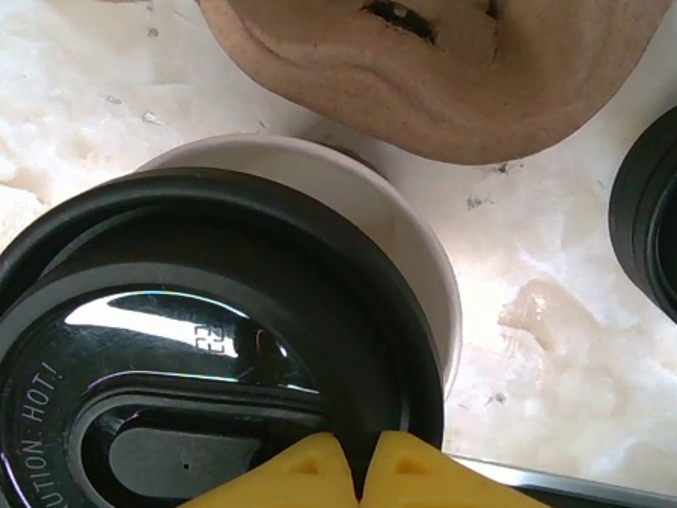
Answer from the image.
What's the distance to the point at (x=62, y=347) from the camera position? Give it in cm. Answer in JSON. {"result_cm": 9.8}
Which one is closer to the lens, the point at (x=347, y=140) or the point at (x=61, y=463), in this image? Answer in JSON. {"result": "point at (x=61, y=463)"}
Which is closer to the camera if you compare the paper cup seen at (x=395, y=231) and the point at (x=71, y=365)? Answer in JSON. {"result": "point at (x=71, y=365)"}
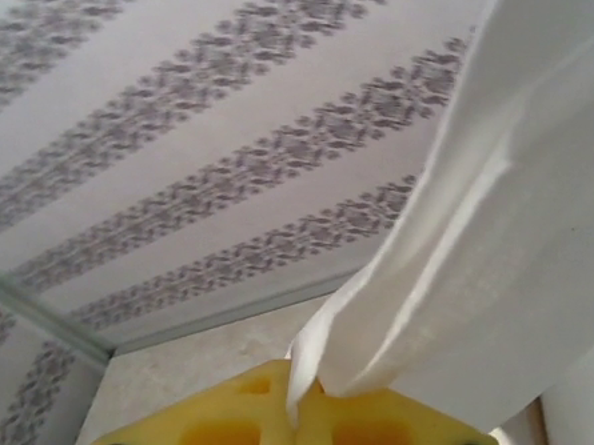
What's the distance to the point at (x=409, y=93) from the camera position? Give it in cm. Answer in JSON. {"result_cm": 53.3}
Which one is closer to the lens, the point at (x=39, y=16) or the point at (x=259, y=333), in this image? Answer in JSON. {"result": "point at (x=39, y=16)"}
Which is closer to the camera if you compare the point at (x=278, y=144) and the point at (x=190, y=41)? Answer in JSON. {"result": "point at (x=190, y=41)"}
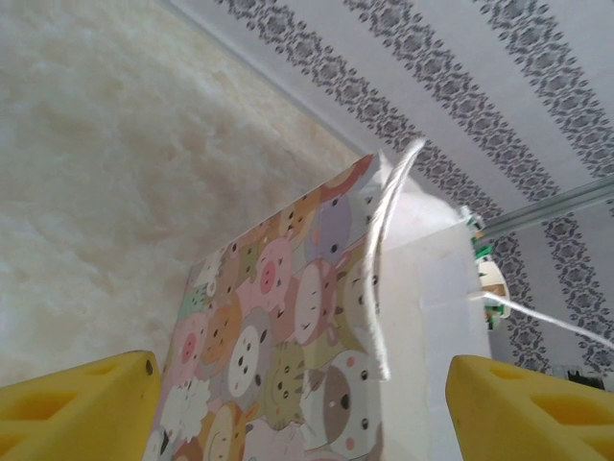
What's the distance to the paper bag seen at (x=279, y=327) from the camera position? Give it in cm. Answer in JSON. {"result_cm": 25.3}
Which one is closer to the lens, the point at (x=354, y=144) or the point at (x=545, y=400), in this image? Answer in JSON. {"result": "point at (x=545, y=400)"}
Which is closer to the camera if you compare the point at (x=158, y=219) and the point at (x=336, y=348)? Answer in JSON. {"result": "point at (x=336, y=348)"}
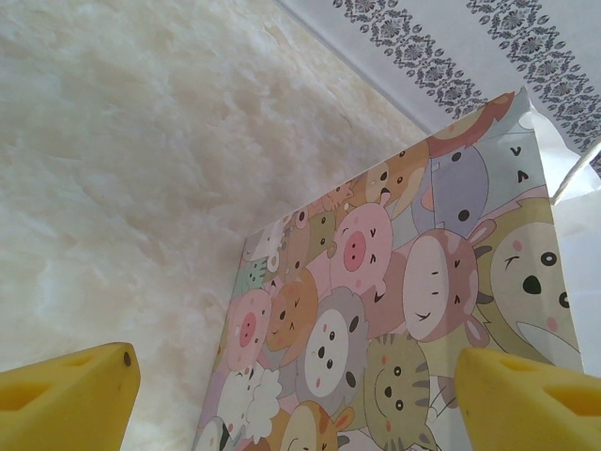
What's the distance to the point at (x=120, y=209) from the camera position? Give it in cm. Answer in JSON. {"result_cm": 30.8}
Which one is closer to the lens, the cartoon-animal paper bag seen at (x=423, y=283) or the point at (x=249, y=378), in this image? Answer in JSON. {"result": "cartoon-animal paper bag seen at (x=423, y=283)"}
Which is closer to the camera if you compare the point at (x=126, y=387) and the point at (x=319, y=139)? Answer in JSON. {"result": "point at (x=126, y=387)"}
